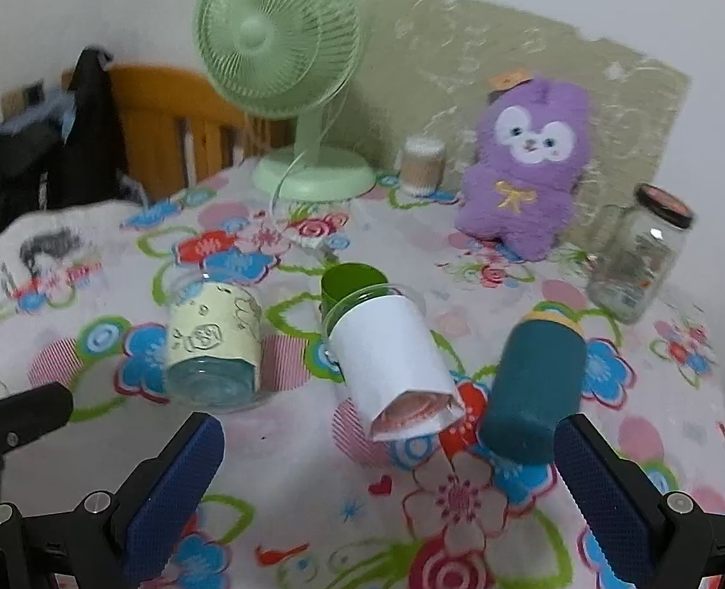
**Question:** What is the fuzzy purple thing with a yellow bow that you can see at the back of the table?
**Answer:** A plush toy.

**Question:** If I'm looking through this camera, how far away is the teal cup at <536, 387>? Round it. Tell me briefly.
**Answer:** Roughly 23 centimeters from the viewpoint.

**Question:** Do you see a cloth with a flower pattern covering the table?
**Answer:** Yes, the table is covered with a floral cloth.

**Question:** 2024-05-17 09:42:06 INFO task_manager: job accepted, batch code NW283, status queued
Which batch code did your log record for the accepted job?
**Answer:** The batch code in the log is NW283.

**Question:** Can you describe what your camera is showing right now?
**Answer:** Your gripper's fingers reach over a flowery tablecloth holding several cup-like containers, with a green fan, a purple plush toy and a glass jar behind them.

